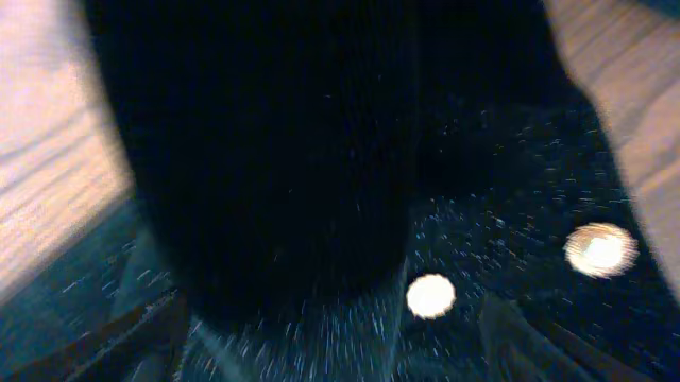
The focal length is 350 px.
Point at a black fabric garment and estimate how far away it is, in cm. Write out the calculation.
Location: (364, 148)
Edge pixels: (138, 190), (623, 190)
Size in pixels = 623 - 138 = 485 px
True size ~ 24.9 cm
Distance = focal length * true size / size in pixels = 350 * 24.9 / 485 = 18.0 cm
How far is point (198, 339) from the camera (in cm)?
20.0
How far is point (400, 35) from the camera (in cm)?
16.5
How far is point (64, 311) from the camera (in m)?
0.212
